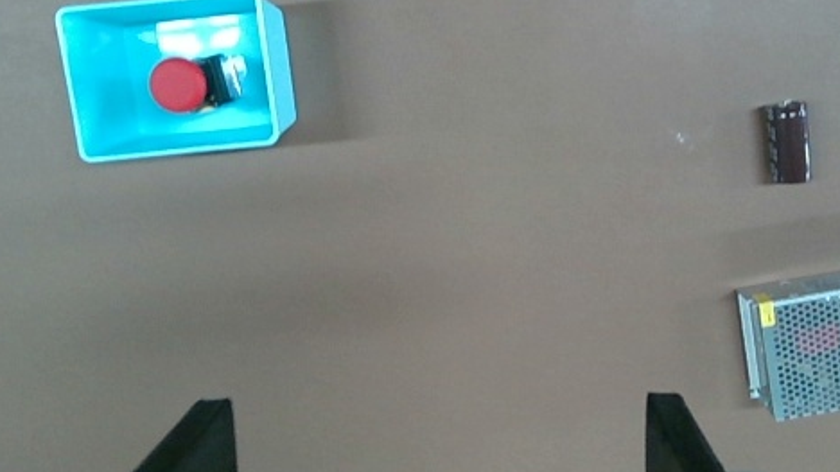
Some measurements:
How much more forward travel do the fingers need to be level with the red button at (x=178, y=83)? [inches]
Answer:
12.6
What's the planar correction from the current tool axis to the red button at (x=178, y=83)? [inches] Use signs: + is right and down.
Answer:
-8.0, -3.1
